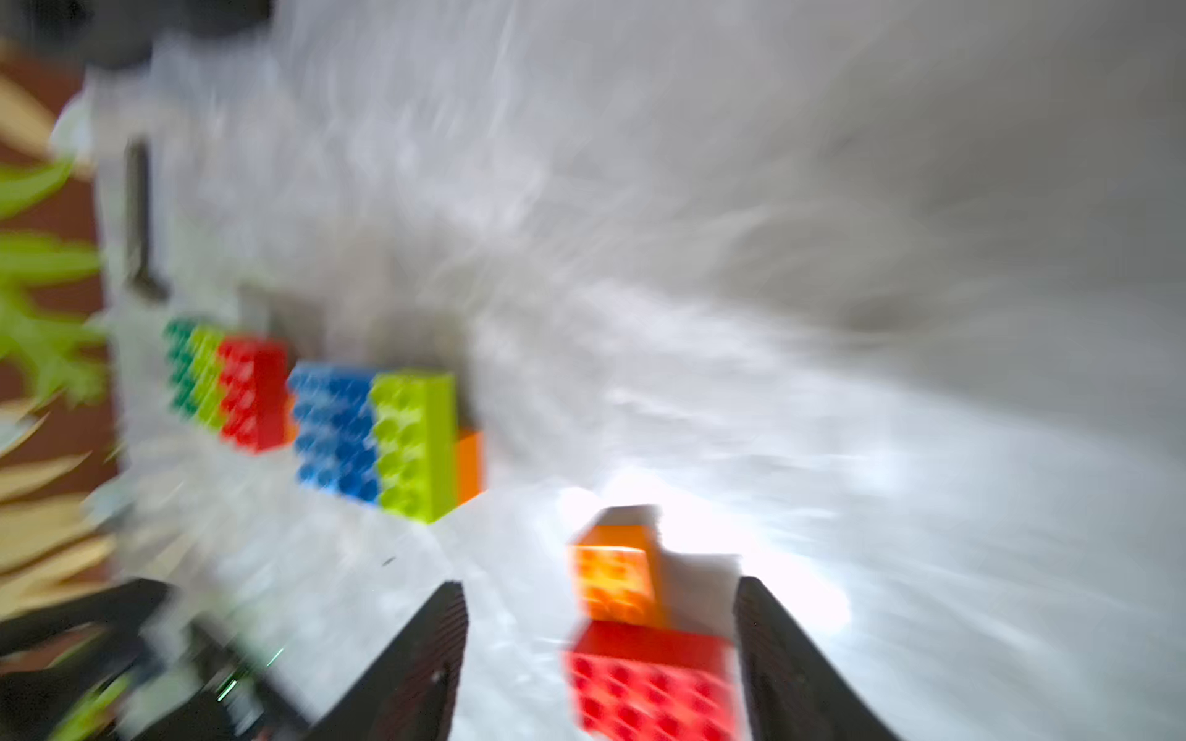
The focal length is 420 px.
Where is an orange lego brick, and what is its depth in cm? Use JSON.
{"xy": [471, 461], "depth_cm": 21.6}
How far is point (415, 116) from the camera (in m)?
0.214
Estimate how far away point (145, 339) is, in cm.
38.9
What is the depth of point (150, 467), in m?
0.422
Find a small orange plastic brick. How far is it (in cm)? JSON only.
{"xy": [615, 554], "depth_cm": 17.5}
